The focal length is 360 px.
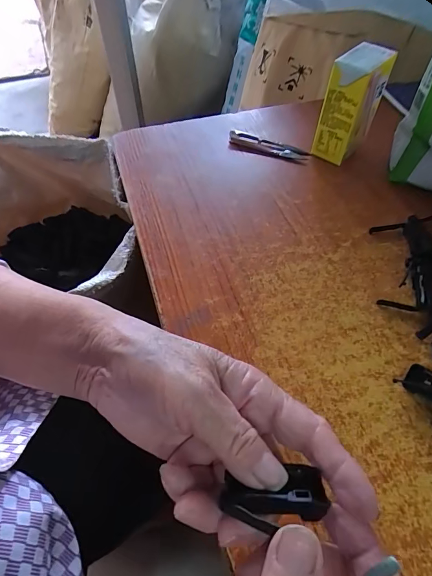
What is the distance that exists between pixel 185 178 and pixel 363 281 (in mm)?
227

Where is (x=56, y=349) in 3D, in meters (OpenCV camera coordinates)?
(-0.092, 0.036, 0.209)

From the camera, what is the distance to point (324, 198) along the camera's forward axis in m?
0.406

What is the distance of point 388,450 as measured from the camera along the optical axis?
0.839ft

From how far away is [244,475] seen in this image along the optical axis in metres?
0.167

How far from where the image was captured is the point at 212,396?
16.8 centimetres

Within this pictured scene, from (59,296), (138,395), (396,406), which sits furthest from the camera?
(396,406)

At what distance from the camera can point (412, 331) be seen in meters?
0.309

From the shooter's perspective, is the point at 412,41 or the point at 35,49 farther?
the point at 35,49

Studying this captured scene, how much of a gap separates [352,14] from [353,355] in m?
0.500

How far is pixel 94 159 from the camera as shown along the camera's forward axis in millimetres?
505

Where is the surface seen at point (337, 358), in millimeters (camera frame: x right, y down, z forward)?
(99, 58, 295)

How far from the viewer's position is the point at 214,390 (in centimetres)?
17.0

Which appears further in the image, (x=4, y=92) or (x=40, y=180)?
(x=4, y=92)

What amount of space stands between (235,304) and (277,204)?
14.2cm

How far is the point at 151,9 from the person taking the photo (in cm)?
107.0

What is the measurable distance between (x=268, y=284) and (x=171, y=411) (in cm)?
19.4

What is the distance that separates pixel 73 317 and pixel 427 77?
0.384 metres

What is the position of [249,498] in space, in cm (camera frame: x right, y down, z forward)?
(1.5, 9.4, 16.2)

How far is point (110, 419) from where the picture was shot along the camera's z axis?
0.202 metres

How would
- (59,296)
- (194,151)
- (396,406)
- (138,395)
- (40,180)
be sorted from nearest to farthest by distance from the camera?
(138,395) < (59,296) < (396,406) < (194,151) < (40,180)

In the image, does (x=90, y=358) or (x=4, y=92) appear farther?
(x=4, y=92)

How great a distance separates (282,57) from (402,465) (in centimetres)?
62.1
